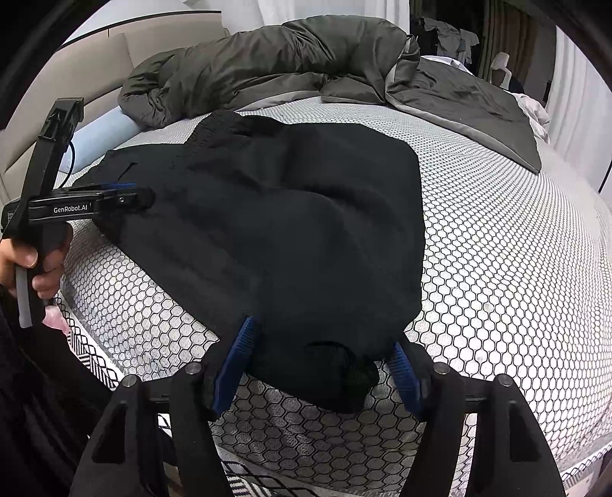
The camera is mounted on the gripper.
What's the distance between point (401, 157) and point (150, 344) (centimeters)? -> 26 cm or so.
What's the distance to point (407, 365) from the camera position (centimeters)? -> Depth: 8 cm.
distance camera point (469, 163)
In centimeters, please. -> Depth: 28 cm.
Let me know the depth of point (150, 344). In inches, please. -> Point (150, 344) sits about 4 in away.
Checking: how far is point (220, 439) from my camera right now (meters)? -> 0.09 m, roughly.
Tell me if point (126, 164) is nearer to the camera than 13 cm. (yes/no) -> no
